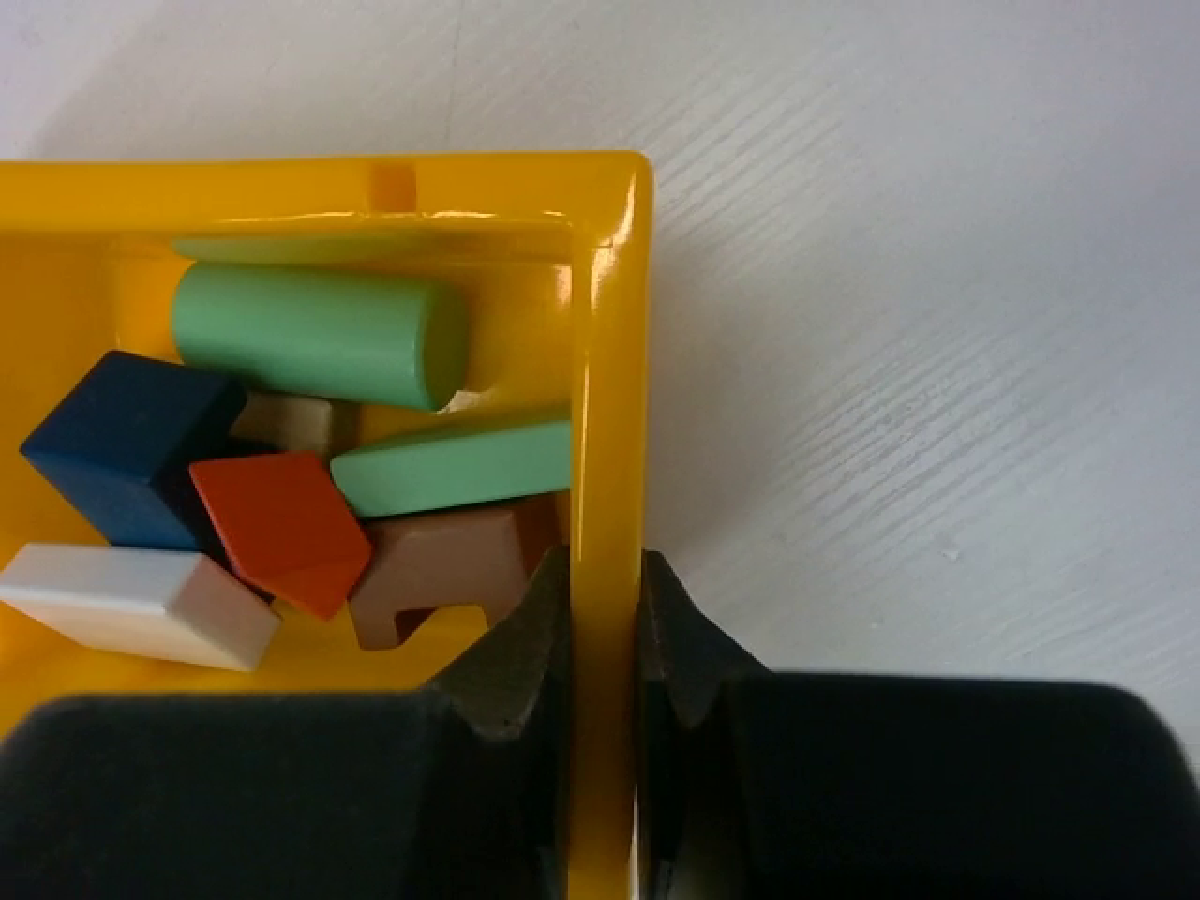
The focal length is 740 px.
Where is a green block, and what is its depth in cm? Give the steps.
Pixel: (452, 467)
Opposite edges: (447, 430), (459, 504)
Apparent size = sqrt((459 - 447)^2 + (504 - 430)^2) = 75 px
Actual size: about 1.5 cm
Distance = focal length * actual size / apparent size = 740 * 1.5 / 75 = 14.8 cm
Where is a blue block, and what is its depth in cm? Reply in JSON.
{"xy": [119, 445], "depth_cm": 14.0}
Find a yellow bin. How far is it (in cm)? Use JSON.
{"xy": [544, 233], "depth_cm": 10.7}
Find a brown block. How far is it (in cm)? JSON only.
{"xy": [464, 557], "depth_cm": 15.5}
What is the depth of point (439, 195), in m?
0.10
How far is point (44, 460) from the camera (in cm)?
13.9
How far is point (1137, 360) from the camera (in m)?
0.15
